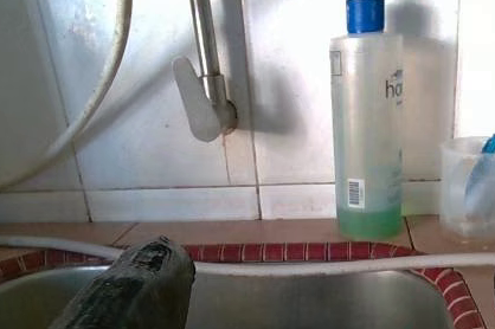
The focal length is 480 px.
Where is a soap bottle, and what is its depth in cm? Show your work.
Pixel: (366, 57)
Endpoints: (333, 112), (402, 110)
Apparent span = √((402 - 333)² + (112 - 110)²) = 69 px
Real span ≈ 5.7 cm
Distance = focal length × real span / apparent span = 480 × 5.7 / 69 = 39.7 cm
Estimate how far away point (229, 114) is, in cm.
43.2
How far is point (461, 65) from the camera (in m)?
0.43
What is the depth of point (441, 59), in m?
0.43
